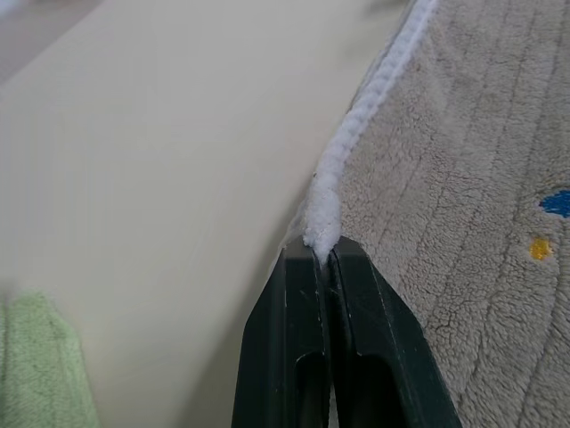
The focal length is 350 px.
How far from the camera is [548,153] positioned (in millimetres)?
108

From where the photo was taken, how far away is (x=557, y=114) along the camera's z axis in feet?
0.38

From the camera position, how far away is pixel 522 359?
0.255 feet

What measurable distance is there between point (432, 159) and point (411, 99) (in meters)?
0.03

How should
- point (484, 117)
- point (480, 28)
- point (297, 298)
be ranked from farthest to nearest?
point (480, 28), point (484, 117), point (297, 298)

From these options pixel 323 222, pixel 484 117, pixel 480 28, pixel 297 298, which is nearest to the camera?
pixel 297 298

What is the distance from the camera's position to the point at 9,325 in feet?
0.39

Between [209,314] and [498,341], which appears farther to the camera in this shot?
[209,314]

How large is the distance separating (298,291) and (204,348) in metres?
0.07

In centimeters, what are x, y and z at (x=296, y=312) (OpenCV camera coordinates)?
(0.2, 1.8, 6.3)

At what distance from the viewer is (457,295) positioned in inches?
3.55

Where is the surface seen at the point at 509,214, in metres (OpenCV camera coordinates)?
(0.065, 0.000, 0.101)

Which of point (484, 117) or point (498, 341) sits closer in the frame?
point (498, 341)

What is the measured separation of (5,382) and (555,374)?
0.15m

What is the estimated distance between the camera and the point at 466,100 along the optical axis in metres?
0.13

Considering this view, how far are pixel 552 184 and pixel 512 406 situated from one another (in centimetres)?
6.5

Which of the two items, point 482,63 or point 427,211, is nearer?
point 427,211

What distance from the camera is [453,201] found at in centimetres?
10.7

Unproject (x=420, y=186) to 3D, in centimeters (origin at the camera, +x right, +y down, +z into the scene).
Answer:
(4.3, -0.9, 11.2)

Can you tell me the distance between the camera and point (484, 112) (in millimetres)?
124

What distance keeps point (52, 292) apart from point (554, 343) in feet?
0.62

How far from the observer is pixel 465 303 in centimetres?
8.8
